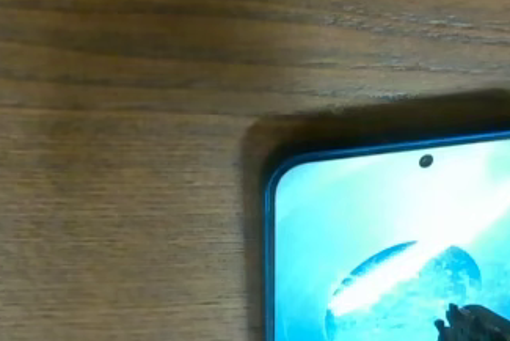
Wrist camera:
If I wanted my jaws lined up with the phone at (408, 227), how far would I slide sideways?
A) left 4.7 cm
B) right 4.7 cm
B
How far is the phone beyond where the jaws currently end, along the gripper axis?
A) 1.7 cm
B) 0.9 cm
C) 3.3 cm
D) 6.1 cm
C
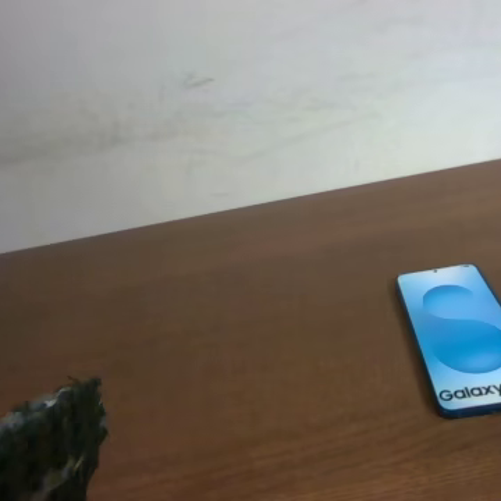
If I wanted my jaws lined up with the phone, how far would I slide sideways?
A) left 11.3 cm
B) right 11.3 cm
B
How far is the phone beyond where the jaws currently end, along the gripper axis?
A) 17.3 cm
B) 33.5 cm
A
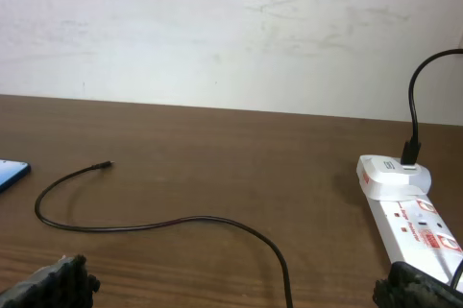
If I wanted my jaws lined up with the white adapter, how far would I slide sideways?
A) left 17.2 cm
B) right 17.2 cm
B
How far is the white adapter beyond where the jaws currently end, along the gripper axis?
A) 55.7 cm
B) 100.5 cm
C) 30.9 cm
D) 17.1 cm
D
